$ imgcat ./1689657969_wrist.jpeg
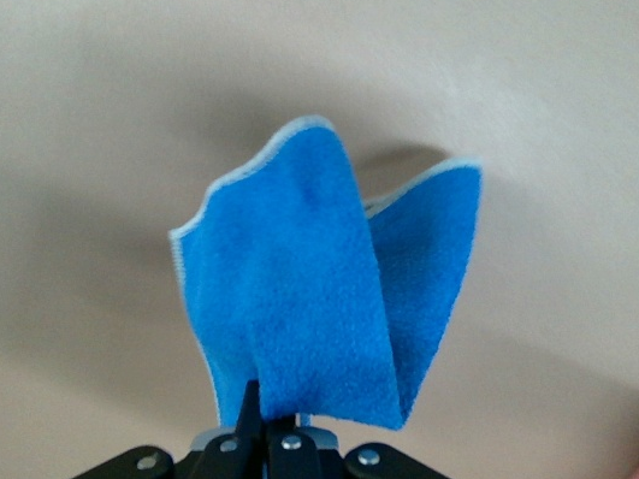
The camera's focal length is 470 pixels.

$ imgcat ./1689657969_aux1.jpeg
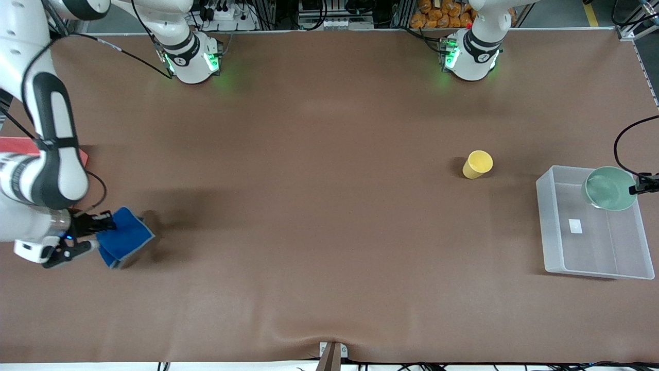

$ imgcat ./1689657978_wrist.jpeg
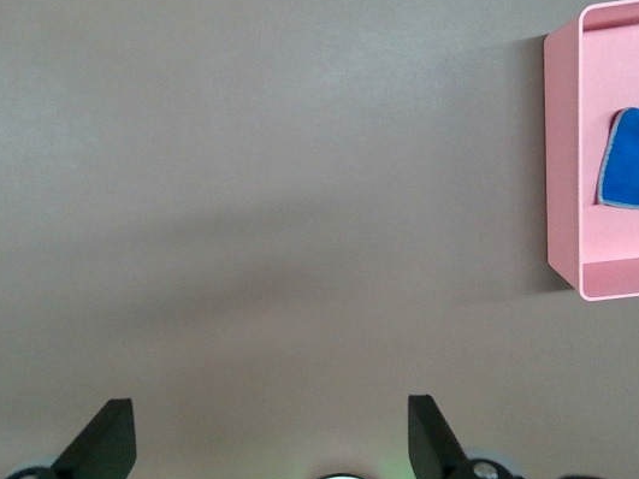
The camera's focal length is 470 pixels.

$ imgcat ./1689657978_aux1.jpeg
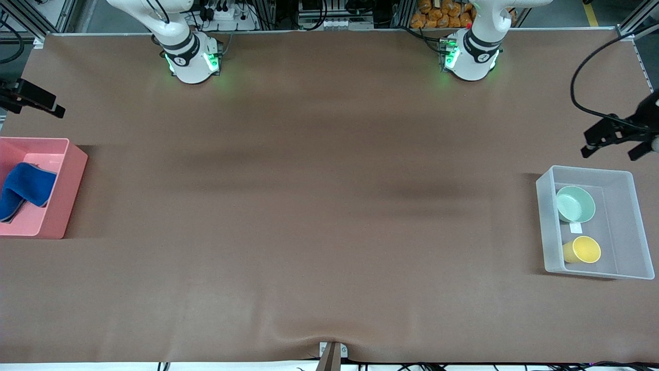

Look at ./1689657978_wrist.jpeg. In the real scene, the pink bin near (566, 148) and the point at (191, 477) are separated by 72 cm, point to point.
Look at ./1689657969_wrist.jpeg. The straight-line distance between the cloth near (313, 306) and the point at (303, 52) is 17 cm.
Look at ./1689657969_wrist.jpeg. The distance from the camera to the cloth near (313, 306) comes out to 14 cm.
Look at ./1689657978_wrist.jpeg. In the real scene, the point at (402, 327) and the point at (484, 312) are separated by 12 cm, point to point.
